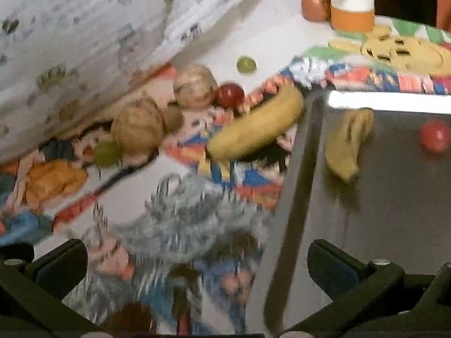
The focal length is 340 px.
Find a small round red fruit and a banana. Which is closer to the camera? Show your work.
Small round red fruit: at (435, 134), depth ~ 25.2 cm
Banana: at (250, 132), depth ~ 29.8 cm
Compare the depths: 25.2 < 29.8
Closer: small round red fruit
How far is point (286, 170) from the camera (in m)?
0.27
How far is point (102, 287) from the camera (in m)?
0.22
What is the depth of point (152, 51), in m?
0.42
